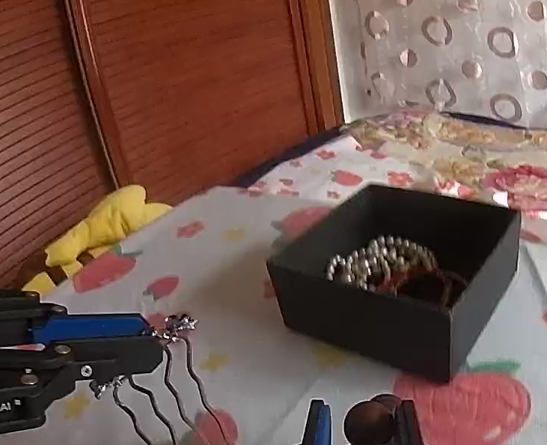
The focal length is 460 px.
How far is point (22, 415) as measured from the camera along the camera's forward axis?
0.14 metres

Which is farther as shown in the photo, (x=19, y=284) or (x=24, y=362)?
(x=19, y=284)

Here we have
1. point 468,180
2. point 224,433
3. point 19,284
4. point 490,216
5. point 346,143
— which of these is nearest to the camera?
point 224,433

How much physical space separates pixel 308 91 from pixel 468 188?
2.151 feet

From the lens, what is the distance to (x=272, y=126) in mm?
1356

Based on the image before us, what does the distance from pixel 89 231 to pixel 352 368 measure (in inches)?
22.55

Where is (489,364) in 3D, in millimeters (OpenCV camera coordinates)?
(127, 82, 242)

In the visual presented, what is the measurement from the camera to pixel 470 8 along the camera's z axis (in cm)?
180.0

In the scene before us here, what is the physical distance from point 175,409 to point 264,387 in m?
0.06

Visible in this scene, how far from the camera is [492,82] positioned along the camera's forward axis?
1.90 m

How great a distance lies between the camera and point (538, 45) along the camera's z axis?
167.4 cm

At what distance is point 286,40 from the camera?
1341mm

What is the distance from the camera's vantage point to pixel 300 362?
28.5cm

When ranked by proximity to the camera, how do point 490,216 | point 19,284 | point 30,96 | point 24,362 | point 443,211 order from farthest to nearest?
point 30,96 > point 19,284 > point 443,211 > point 490,216 > point 24,362

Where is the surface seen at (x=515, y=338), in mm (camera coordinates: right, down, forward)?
(151, 70, 255)

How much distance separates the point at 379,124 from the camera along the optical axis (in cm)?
142.3

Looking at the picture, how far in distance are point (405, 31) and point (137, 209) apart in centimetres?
180.8

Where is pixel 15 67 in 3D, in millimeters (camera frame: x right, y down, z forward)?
(-536, -332, 802)

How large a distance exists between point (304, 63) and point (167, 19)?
0.52 m

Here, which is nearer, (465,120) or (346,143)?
(346,143)

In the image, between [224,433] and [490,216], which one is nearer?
[224,433]

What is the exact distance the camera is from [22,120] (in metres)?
0.84

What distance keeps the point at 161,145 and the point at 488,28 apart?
1557mm
